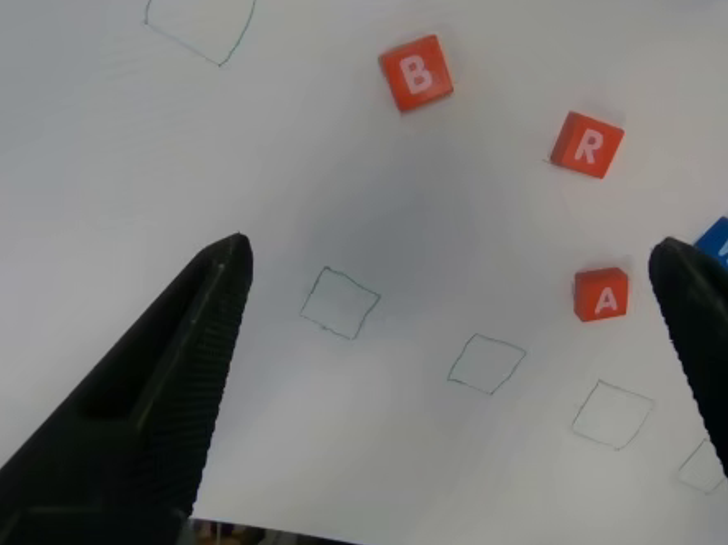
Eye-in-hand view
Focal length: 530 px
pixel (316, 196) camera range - 0.302 m
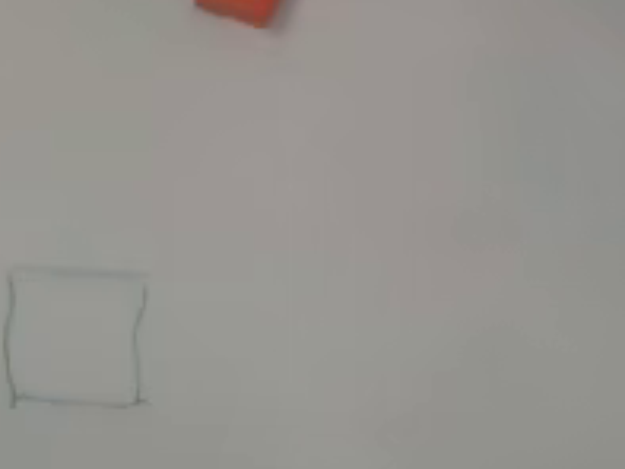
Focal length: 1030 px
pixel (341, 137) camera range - 0.395 m
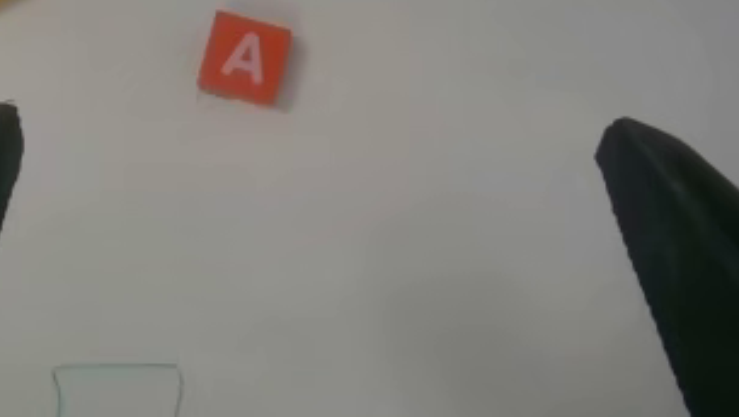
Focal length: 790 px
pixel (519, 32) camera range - 0.326 m
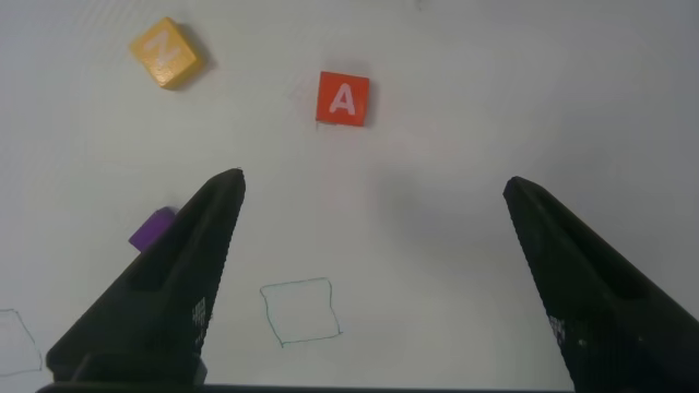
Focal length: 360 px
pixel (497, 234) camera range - 0.251 m
